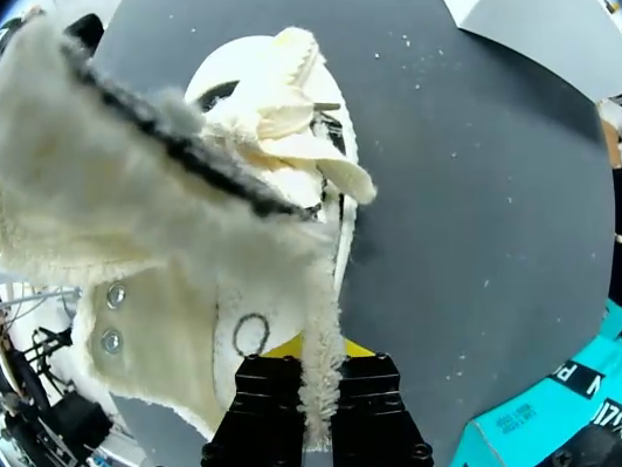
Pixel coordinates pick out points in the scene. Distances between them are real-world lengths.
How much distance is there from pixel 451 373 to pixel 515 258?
10.6 cm

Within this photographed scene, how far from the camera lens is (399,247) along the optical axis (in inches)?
5.77

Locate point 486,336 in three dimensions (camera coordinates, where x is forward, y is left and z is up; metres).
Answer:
(0.149, -0.141, -0.082)

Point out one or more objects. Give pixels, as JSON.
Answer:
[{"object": "teal shoebox", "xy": [530, 411]}, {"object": "shoe", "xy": [262, 200]}]

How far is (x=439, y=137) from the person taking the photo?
0.466 ft

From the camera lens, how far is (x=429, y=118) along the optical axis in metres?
0.14

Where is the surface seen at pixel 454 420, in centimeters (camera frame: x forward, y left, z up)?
(15.3, -13.5, -17.6)

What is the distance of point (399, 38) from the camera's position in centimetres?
13.7

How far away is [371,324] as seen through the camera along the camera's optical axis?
149 mm

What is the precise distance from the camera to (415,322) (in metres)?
0.15

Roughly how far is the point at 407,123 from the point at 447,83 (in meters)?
0.06

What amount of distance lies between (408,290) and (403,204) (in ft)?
0.18

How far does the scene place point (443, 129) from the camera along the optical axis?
0.14 meters

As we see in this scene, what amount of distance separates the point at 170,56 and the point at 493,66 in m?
0.28

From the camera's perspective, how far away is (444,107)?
14.0 centimetres
